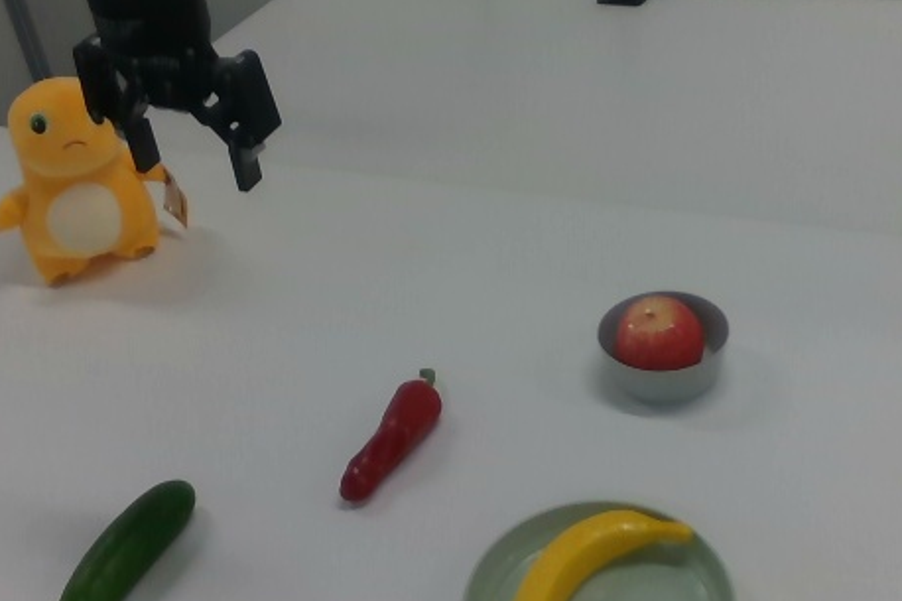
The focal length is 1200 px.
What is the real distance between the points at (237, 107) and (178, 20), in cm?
6.8
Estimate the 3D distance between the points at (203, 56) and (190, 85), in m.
0.024
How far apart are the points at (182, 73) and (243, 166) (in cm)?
7.8
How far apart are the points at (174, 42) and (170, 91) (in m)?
0.043
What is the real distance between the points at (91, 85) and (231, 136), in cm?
11.8
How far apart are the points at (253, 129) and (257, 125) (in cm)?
0.4
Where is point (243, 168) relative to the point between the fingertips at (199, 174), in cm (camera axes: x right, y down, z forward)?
3.8, -0.2, -3.6
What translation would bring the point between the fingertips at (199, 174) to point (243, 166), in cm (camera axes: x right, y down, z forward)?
3.8, -0.3, -3.7
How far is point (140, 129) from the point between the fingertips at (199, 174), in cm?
5.5
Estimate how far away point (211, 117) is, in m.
0.817
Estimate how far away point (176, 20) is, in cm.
77.8
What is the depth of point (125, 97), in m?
0.841
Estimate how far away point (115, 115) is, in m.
0.865
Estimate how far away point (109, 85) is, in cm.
87.9
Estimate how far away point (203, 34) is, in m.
0.801
